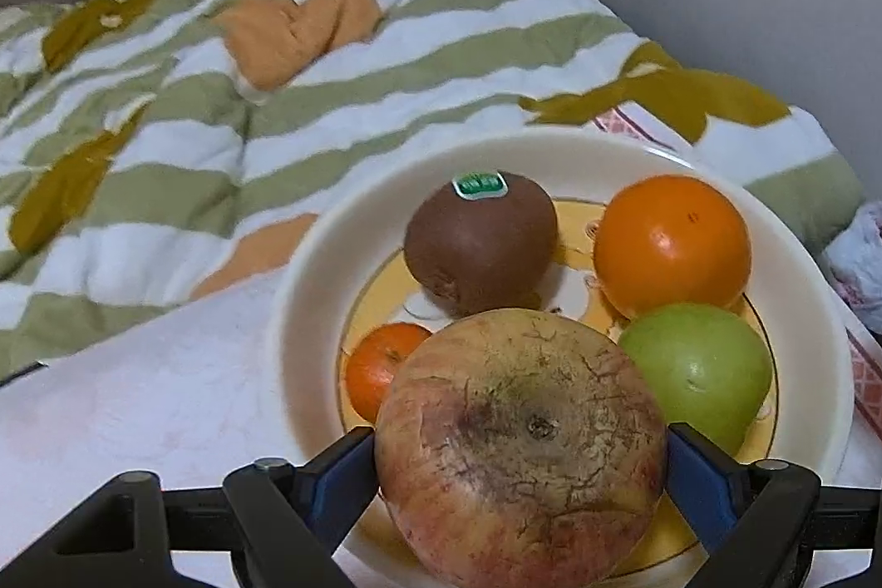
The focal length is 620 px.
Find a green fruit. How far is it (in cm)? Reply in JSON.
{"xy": [706, 368], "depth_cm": 17.0}
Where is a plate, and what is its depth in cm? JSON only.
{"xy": [346, 281], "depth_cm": 22.9}
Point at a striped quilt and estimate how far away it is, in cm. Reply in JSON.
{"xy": [91, 172], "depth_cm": 51.0}
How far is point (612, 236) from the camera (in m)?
0.215
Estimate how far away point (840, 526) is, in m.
0.090
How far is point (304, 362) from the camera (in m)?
0.198
